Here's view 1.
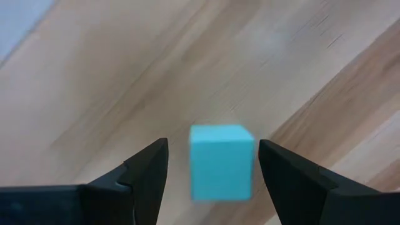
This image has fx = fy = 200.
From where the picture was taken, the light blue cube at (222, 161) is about 9.1 cm away.
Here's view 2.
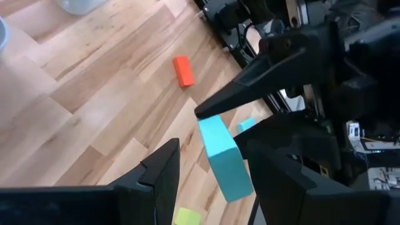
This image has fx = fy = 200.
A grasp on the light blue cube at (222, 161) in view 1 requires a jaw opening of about 2.9 cm.
